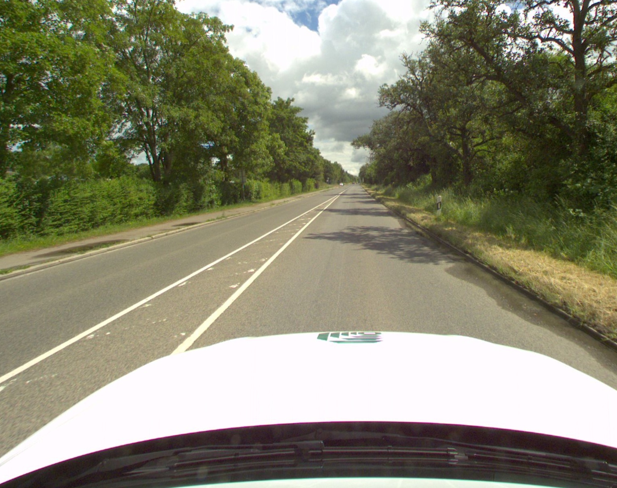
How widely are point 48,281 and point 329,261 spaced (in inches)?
203

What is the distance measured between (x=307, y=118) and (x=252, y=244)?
43533 mm

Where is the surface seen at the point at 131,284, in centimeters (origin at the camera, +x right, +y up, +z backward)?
(-287, -61, -696)

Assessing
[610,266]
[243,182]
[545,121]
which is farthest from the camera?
[243,182]

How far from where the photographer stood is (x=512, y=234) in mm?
10133

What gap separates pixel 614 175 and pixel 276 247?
8.72 meters

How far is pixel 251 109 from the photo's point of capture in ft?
95.0

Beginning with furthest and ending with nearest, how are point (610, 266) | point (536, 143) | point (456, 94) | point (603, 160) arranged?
point (456, 94)
point (536, 143)
point (603, 160)
point (610, 266)

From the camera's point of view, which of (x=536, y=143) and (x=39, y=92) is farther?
(x=39, y=92)

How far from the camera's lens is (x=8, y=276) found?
337 inches

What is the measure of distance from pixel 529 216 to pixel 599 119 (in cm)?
389

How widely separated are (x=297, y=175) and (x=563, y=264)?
69199 mm

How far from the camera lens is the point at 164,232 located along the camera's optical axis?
15.1 meters

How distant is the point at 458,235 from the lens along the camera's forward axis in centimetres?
925

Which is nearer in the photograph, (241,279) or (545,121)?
(241,279)

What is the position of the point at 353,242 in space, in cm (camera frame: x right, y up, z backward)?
(124, 6, -1037)

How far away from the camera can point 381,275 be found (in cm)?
655

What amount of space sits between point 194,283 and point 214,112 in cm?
2221

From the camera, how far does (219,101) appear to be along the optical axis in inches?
882

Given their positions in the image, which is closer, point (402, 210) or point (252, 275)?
point (252, 275)

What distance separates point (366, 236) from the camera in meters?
11.4

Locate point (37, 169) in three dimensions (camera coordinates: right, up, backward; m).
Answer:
(-8.64, 2.43, -13.30)

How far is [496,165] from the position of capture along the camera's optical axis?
1743 centimetres
